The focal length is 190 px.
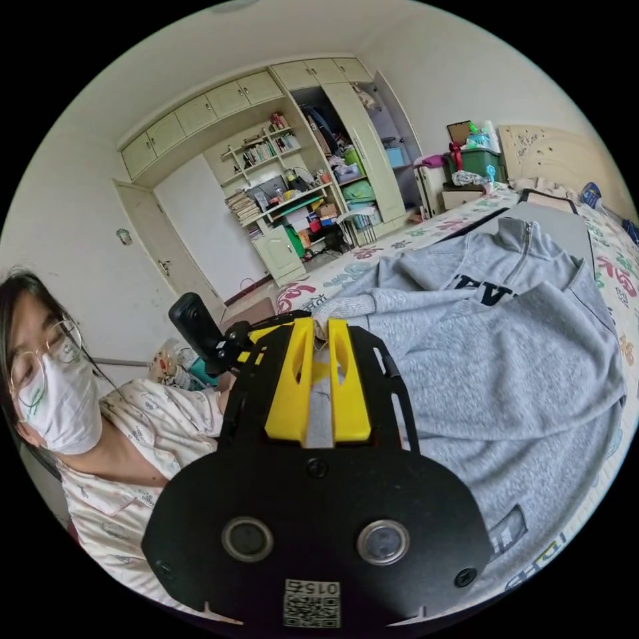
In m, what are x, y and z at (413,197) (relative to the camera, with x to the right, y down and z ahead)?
(1.537, -2.039, 2.447)

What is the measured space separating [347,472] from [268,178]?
3.290 meters

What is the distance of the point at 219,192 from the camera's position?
2.275m

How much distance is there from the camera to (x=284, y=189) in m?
2.309

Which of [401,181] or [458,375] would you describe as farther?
[401,181]

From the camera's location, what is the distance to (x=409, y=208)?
2.552 m

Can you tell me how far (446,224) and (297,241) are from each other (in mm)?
2215

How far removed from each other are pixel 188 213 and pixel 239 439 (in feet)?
11.540

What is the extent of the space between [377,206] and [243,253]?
7.235 feet

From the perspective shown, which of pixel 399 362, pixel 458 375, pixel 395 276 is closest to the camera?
pixel 458 375

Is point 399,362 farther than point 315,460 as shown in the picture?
Yes

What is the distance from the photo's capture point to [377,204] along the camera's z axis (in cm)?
239.7

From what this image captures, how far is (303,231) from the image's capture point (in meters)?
2.630

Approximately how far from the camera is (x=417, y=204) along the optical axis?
8.112ft

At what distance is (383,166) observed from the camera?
2.083 m

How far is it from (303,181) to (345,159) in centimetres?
70.9

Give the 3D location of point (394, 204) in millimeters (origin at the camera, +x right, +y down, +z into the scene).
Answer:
(1142, -1795, 2413)

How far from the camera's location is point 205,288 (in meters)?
2.702

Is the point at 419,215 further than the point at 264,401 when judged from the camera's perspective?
Yes

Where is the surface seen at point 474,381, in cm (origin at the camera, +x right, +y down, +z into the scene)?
(21.1, 7.9, 19.6)

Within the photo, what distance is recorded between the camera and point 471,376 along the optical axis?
20.3cm

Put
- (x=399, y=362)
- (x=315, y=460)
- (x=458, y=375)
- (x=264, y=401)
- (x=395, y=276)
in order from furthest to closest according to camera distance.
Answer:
(x=395, y=276) → (x=399, y=362) → (x=458, y=375) → (x=264, y=401) → (x=315, y=460)

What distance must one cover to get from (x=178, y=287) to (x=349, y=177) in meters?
2.731
